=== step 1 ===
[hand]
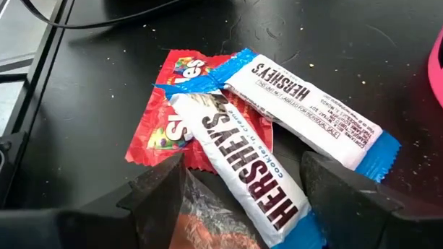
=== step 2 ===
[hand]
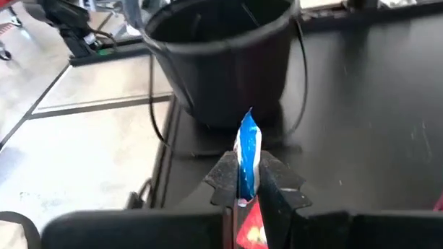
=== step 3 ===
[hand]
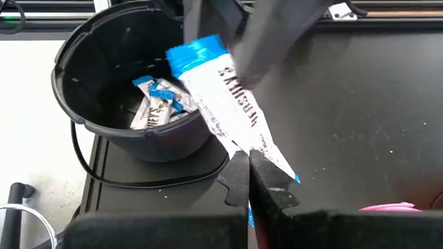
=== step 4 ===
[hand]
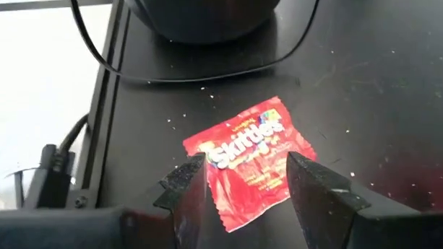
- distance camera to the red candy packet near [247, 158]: 17.3 centimetres
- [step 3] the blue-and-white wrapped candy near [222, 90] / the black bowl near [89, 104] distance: 22.4 centimetres
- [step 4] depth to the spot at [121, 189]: 17.7 centimetres
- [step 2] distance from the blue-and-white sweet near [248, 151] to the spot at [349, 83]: 31.5 centimetres
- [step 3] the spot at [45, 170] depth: 112.7 centimetres
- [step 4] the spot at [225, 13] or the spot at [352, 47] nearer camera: the spot at [225, 13]
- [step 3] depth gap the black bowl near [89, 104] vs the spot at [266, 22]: 16.7 centimetres
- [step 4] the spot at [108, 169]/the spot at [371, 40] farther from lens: the spot at [371, 40]
